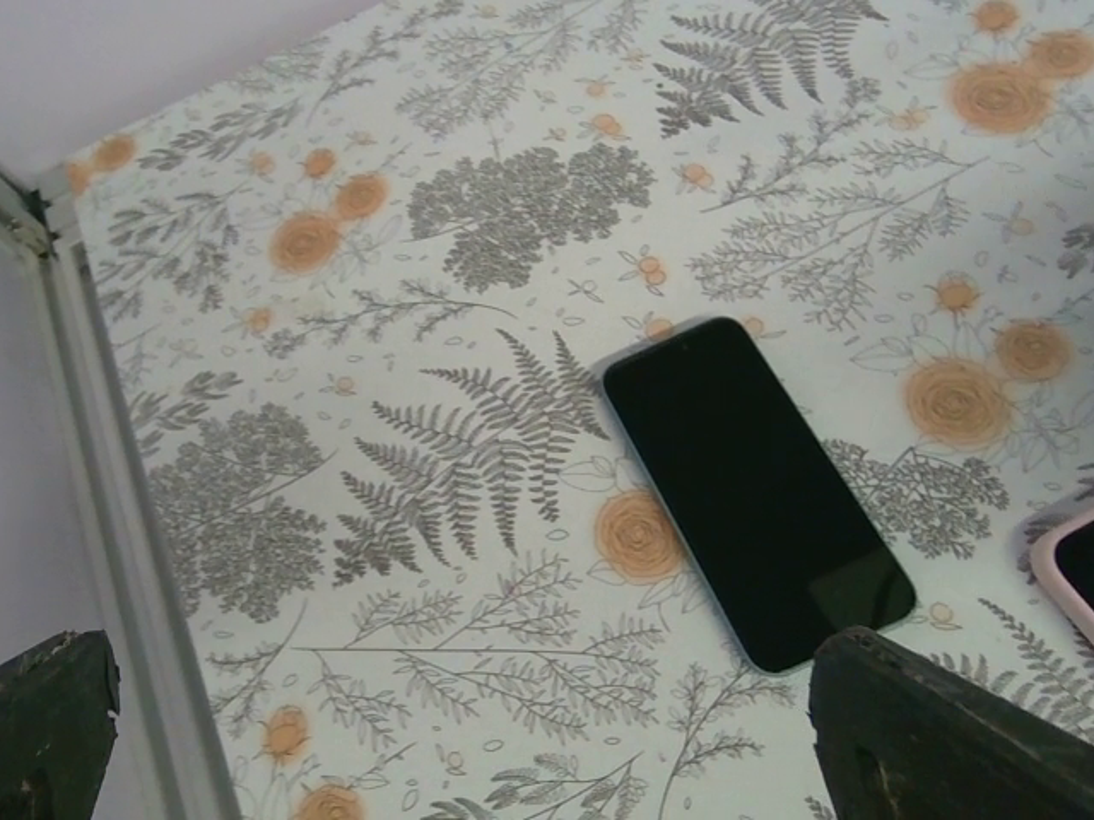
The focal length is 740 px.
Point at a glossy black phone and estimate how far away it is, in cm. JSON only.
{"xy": [799, 568], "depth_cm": 29.5}
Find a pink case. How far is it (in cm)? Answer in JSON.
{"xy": [1060, 590], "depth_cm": 27.6}
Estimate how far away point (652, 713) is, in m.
0.291
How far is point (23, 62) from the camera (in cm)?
43.1
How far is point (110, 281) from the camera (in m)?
0.426
